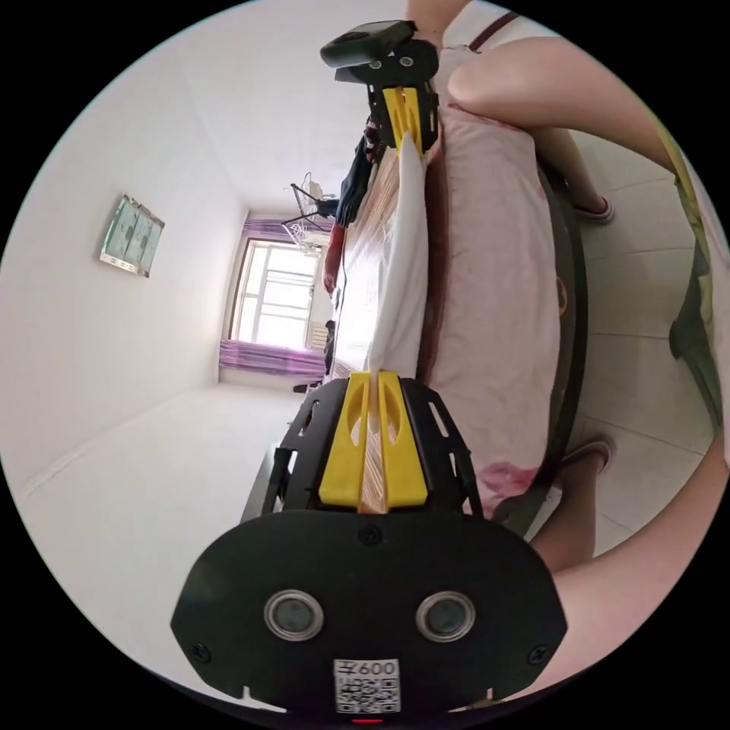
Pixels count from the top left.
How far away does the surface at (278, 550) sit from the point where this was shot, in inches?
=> 1.6
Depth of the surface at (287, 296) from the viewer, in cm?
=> 453.4
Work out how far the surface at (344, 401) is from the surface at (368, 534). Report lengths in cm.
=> 6.3
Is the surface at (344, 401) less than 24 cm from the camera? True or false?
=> True
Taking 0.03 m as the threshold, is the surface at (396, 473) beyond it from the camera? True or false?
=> True
